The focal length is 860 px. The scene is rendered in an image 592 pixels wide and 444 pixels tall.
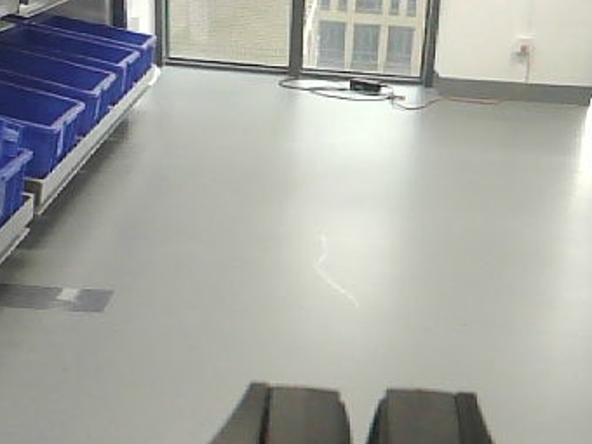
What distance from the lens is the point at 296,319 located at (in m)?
2.13

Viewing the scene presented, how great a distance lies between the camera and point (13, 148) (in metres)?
2.43

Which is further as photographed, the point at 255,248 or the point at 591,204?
the point at 591,204

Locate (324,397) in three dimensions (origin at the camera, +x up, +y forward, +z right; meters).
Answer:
(-0.023, 0.113, 0.004)

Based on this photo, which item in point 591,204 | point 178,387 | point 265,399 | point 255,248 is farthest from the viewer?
point 591,204

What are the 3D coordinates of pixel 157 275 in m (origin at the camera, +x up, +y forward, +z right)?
(-0.147, 2.345, -0.373)

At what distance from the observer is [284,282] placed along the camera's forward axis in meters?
2.32

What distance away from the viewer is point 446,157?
3.48 m

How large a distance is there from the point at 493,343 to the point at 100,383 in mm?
918

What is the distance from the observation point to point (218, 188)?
299.4 centimetres

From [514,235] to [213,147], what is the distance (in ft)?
4.29

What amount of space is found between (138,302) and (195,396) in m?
0.46

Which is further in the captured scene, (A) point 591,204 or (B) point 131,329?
(A) point 591,204

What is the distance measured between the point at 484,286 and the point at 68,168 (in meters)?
1.39

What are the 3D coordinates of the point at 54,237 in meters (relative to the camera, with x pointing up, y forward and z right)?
(-0.047, 2.556, -0.701)

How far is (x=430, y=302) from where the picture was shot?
7.371 ft

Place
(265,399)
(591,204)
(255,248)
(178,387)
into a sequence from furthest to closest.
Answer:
(591,204) > (255,248) > (178,387) > (265,399)

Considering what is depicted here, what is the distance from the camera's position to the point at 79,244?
251.6cm

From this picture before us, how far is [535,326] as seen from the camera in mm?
2140

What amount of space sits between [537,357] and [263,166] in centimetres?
150.6

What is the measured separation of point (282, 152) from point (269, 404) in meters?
3.31

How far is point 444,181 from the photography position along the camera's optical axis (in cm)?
321.4

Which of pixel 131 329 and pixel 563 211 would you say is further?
pixel 563 211
